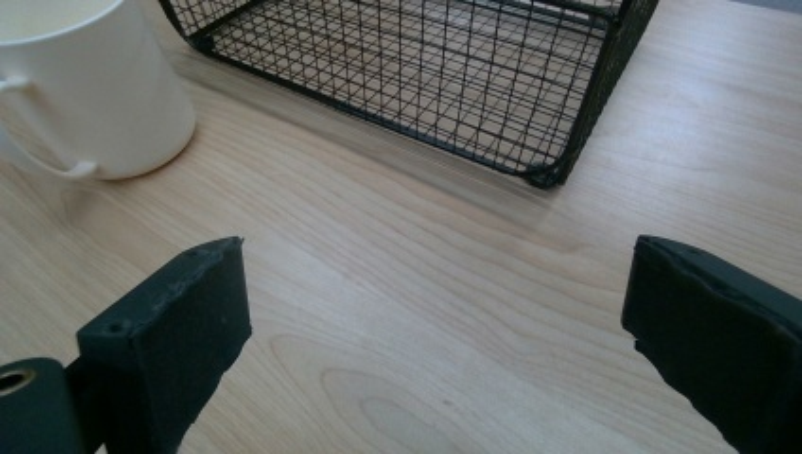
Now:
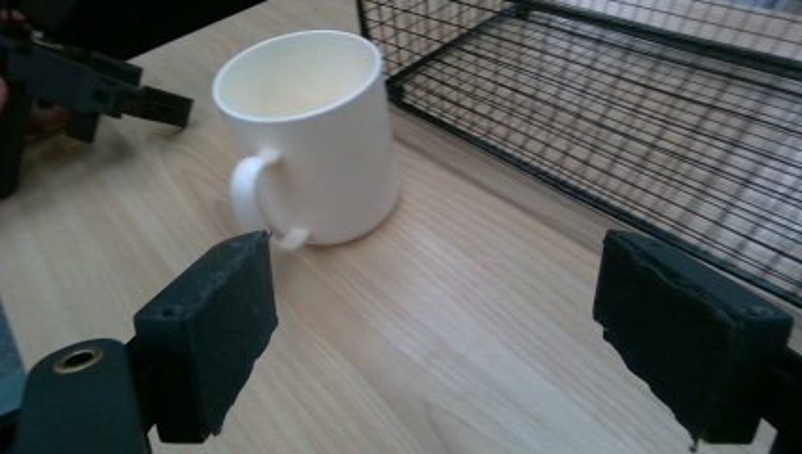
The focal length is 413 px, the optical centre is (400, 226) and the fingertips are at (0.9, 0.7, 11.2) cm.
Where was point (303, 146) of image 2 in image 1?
[53, 71]
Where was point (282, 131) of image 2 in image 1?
[24, 55]
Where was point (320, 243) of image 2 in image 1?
[115, 177]
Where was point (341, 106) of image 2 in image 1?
[85, 27]
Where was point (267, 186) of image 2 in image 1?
[30, 116]
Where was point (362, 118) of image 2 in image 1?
[115, 40]
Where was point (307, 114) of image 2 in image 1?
[44, 36]
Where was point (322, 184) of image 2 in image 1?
[91, 111]
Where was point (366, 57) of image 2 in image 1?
out of view
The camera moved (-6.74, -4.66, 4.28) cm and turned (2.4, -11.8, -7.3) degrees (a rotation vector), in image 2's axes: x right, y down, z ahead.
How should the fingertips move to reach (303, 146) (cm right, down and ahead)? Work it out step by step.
Match in image 1: (53, 71)
Lens distortion: small
With the camera's turn undone = (53, 71) rotated by (-2.4, 11.8, 7.3) degrees = (199, 77)
Shift in x = 199 - 303 = -104 px
Pixels from centre = 199 - 400 = -201 px
Depth = (focal length * move right - pixels from centre * move ahead) / shift = (413 * (-6.74) - (-201) * 4.28) / (-104) = (-2783.62 - (-860.28)) / (-104) = -1923.34 / (-104) = 18.5 cm
Right of the camera = (x - centre x) * depth / focal length = (303 - 400) * 18.5 / 413 = -4.3 cm
Down from the camera = (y - centre y) * depth / focal length = (146 - 226) * 18.5 / 413 = -3.6 cm
From the fingertips = (right, down, depth) - fingertips = (-4.3, -3.6, 18.5) - (0.9, 0.7, 11.2) = (-5.2, -4.3, 7.3) cm
Is that point where the fingertips would close? no
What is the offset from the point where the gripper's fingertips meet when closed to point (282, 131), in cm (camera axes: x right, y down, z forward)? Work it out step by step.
Match in image 1: (24, 55)
Lens distortion: small
With the camera's turn undone = (24, 55) rotated by (-2.4, 11.8, 7.3) degrees = (180, 62)
Shift in x = 180 - 282 = -102 px
Pixels from centre = 180 - 400 = -220 px
Depth = (focal length * move right - pixels from centre * move ahead) / shift = (413 * (-6.74) - (-220) * 4.28) / (-102) = (-2783.62 - (-941.6)) / (-102) = -1842.02 / (-102) = 18.1 cm
Right of the camera = (x - centre x) * depth / focal length = (282 - 400) * 18.1 / 413 = -5.2 cm
Down from the camera = (y - centre y) * depth / focal length = (131 - 226) * 18.1 / 413 = -4.2 cm
From the fingertips = (right, down, depth) - fingertips = (-5.2, -4.2, 18.1) - (0.9, 0.7, 11.2) = (-6.1, -4.9, 6.9) cm
Is that point where the fingertips would close? no
